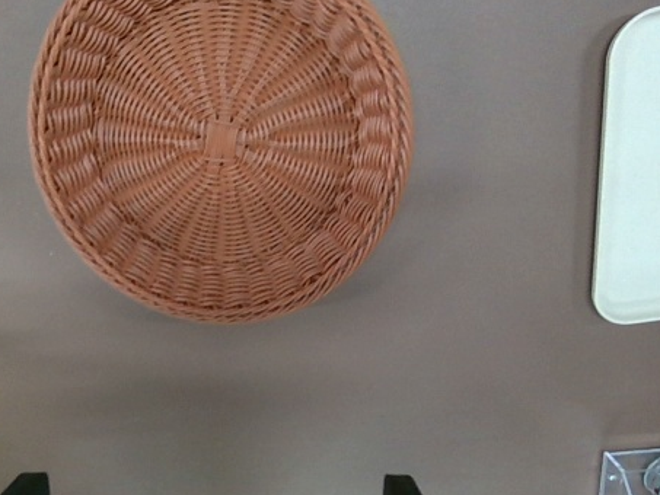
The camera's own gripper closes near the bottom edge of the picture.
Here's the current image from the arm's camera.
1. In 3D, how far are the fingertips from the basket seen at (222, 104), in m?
0.362 metres.
